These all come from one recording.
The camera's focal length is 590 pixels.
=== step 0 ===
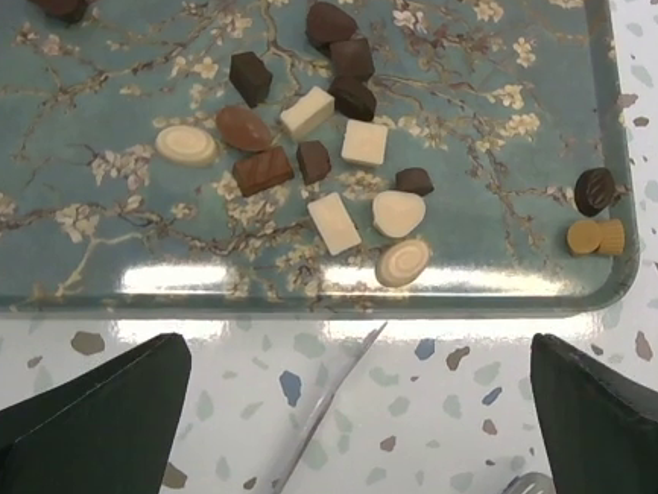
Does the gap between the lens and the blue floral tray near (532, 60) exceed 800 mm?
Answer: No.
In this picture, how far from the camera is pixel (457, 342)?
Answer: About 384 mm.
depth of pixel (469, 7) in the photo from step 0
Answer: About 436 mm.
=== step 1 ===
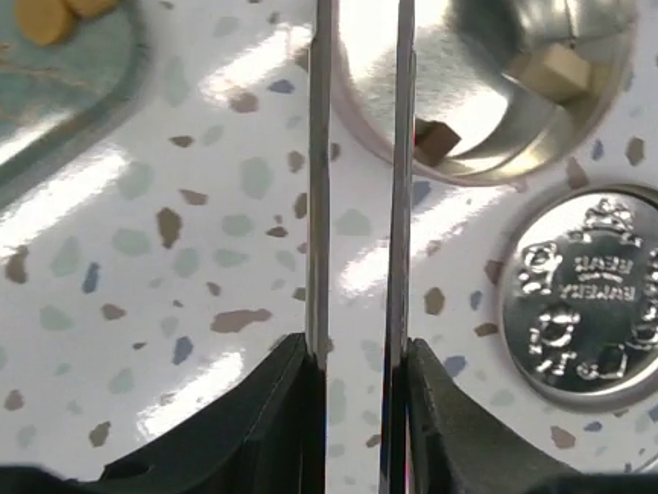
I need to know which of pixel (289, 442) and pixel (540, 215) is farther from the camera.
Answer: Pixel (540, 215).
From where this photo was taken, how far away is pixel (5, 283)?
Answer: About 304 mm.
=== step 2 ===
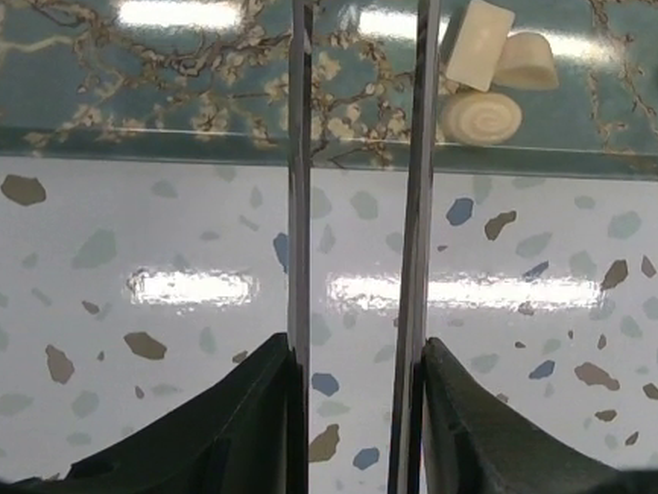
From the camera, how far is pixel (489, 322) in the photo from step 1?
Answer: About 334 mm.
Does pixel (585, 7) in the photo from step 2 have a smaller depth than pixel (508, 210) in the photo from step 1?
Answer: Yes.
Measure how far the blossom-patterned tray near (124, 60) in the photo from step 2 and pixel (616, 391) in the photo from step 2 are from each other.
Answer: About 308 mm.
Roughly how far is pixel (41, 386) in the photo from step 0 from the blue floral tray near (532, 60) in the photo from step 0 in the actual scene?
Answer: About 394 mm.
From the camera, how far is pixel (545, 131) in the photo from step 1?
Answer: About 297 mm.
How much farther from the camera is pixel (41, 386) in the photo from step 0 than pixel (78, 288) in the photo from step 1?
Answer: 52 mm.
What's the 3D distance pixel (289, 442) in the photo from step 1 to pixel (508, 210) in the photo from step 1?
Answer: About 249 mm.
